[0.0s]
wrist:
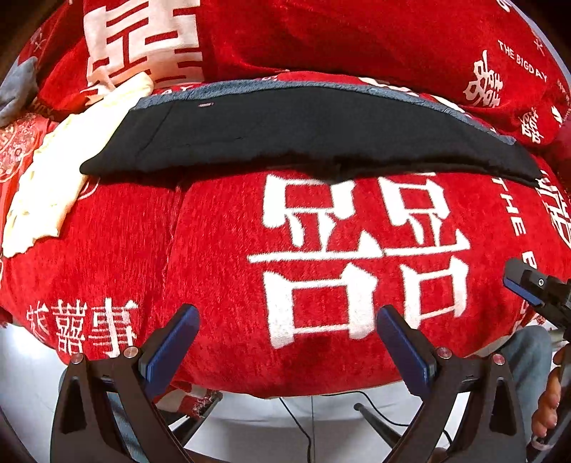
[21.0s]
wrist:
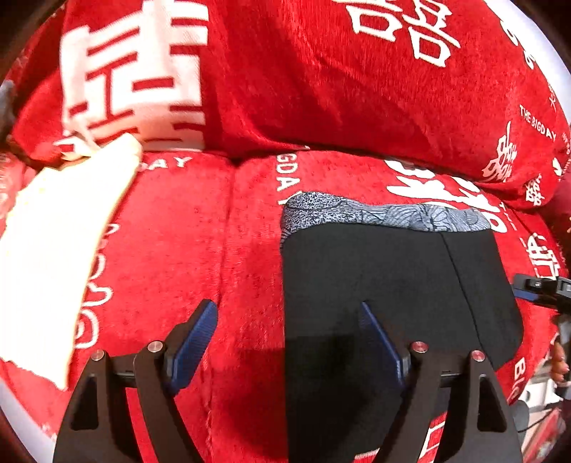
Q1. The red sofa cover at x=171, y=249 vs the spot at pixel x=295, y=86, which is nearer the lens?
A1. the red sofa cover at x=171, y=249

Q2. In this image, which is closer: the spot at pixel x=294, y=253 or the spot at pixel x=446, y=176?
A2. the spot at pixel x=294, y=253

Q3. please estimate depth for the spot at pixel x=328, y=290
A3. 5.3 inches

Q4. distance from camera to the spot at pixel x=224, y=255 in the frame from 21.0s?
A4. 9.6 inches

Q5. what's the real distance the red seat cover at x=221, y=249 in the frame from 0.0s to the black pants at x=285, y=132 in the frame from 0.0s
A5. 5.2 inches

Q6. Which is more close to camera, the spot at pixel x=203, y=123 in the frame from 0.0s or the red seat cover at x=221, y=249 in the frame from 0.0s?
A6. the red seat cover at x=221, y=249 in the frame from 0.0s

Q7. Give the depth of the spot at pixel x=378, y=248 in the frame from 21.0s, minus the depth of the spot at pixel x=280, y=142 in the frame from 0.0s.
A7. -1.5 inches

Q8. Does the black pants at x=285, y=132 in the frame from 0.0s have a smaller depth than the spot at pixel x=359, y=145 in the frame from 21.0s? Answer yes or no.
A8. yes

